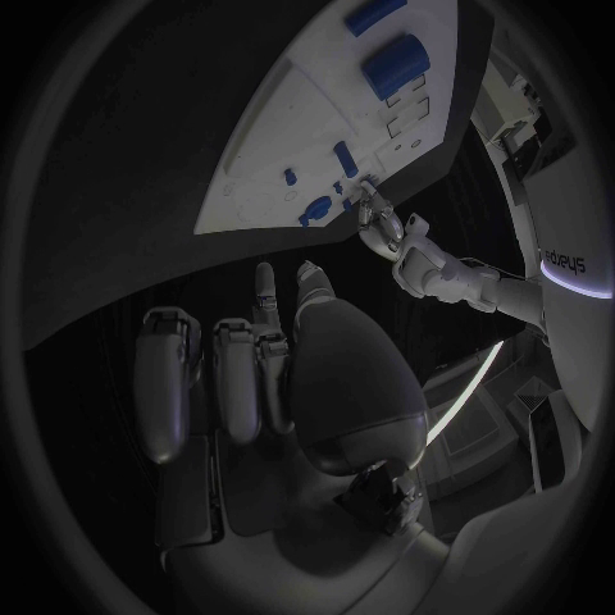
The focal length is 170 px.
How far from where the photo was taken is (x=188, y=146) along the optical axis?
11.0 cm

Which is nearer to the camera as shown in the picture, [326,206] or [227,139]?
[227,139]

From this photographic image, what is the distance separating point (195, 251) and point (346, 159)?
0.27 metres

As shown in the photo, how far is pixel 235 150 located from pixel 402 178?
48.0cm

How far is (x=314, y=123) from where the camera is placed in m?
0.14

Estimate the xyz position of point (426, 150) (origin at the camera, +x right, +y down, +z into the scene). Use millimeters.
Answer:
(273, -279, 264)

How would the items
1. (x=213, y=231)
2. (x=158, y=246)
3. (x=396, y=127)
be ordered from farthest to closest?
(x=213, y=231), (x=158, y=246), (x=396, y=127)

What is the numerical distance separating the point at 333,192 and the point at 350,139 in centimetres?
15.1

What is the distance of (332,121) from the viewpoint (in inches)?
5.51

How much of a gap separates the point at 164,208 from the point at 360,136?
0.869 feet

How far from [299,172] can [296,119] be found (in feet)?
0.25

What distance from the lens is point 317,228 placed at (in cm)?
49.5

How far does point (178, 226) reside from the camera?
0.19 meters

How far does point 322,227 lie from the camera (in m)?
0.50

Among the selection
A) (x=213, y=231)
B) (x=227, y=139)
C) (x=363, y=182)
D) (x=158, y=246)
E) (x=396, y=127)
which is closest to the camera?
(x=227, y=139)

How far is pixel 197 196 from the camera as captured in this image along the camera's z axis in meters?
0.17

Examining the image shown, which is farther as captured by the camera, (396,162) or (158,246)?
(396,162)

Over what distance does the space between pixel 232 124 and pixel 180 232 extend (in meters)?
0.15

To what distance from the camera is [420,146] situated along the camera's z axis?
24.3 cm

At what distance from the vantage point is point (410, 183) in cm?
45.7

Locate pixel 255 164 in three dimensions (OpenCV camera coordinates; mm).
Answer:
(-50, -119, 153)

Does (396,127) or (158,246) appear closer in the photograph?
(396,127)

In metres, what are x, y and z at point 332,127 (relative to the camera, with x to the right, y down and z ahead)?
(0.032, -0.157, 0.148)
